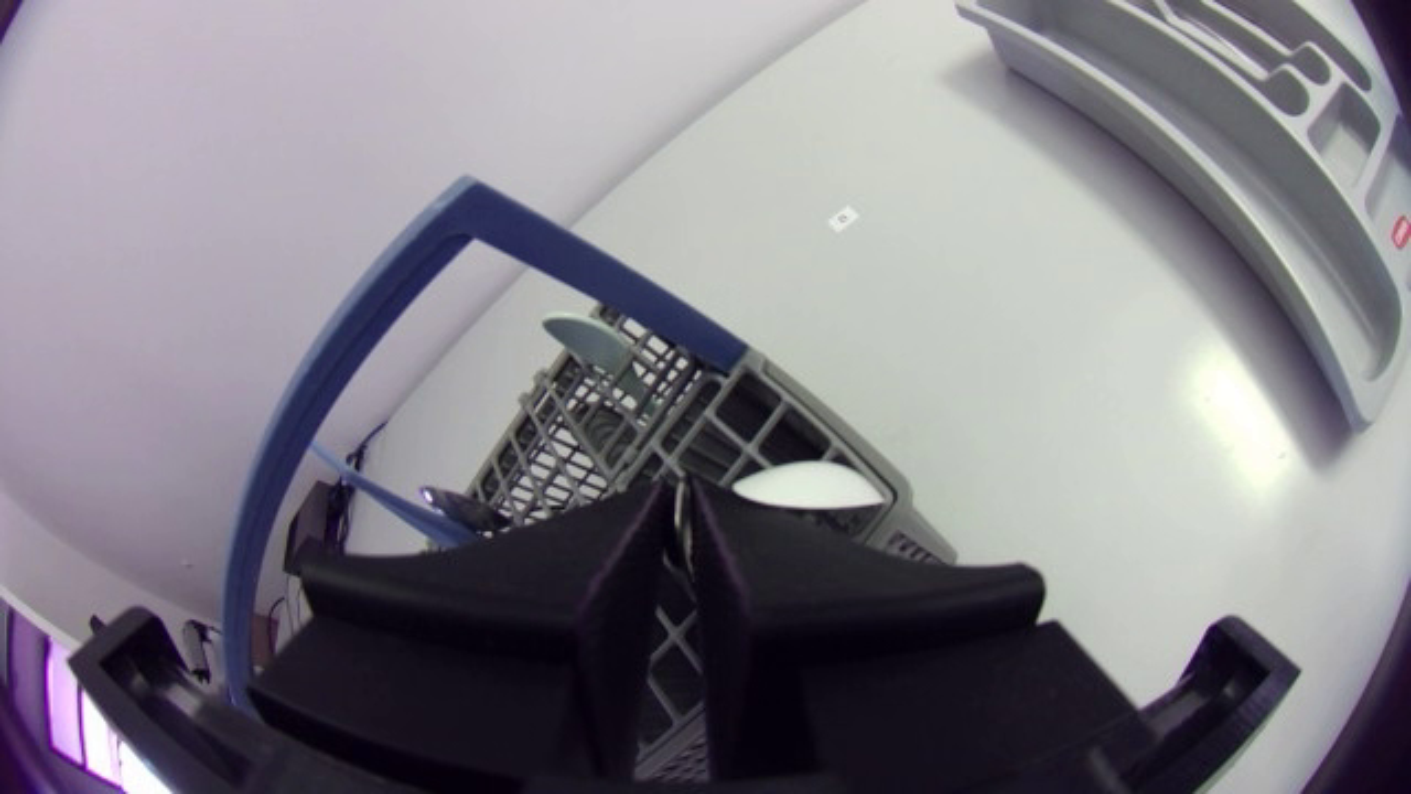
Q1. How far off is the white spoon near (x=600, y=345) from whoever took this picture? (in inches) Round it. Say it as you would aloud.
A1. seven inches

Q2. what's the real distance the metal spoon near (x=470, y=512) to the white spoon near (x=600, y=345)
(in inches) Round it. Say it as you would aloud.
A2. three inches

